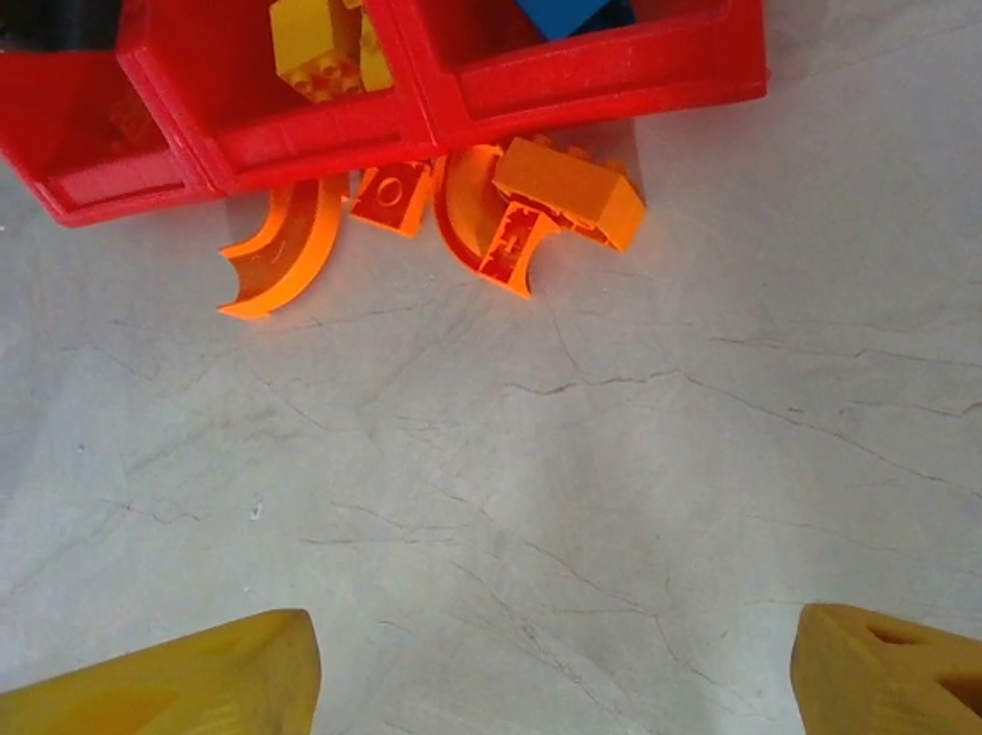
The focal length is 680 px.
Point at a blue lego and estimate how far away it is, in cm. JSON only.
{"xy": [564, 4], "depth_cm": 24.4}
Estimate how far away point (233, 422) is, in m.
0.328
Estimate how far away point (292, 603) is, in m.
0.298
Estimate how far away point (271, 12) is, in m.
0.307
